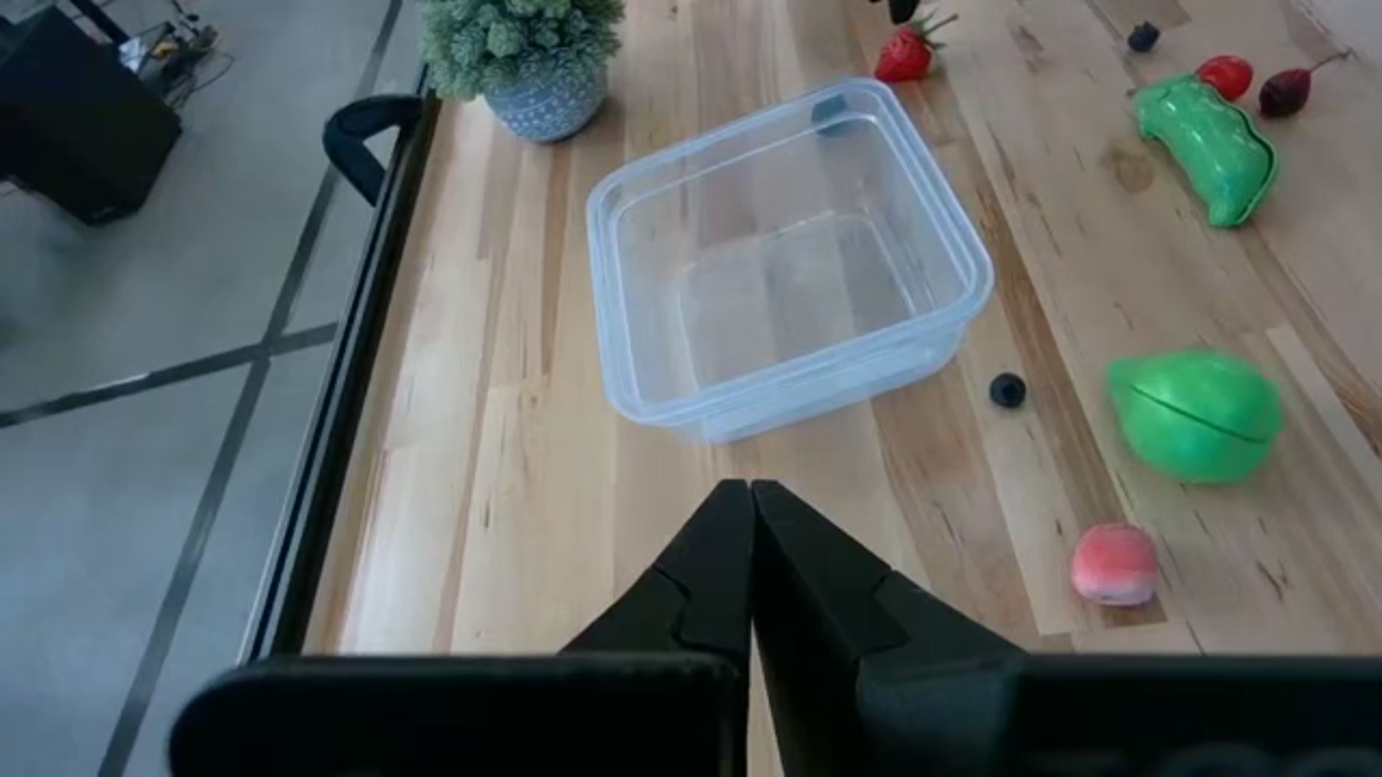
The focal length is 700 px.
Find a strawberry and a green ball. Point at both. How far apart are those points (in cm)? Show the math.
Strawberry: at (903, 61), depth: about 42.8 cm
Green ball: at (1197, 402), depth: about 24.2 cm
Difference across the image: about 21.3 cm
Depth difference = 42.8 - 24.2 = 18.6 cm
Total distance = sqrt(difference across the image^2 + depth difference^2) = sqrt(21.3^2 + 18.6^2) = 28.3 cm
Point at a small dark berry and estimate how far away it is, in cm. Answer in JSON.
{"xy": [1009, 387], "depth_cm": 30.7}
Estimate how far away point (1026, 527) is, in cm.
27.9
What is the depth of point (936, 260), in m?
0.33
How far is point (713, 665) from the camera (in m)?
0.04
